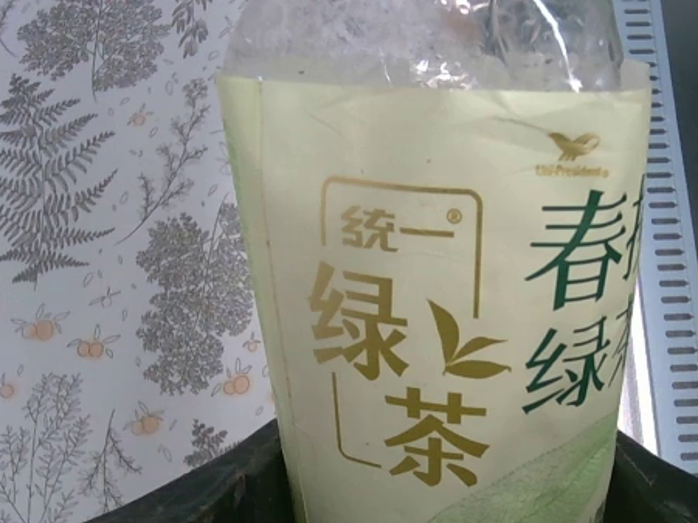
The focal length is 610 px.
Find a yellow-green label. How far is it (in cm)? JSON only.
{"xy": [444, 238], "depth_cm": 7.0}
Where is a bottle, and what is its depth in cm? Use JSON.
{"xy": [472, 31], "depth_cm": 6.7}
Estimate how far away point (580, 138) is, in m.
0.066
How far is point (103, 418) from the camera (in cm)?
37.1
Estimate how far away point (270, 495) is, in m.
0.108
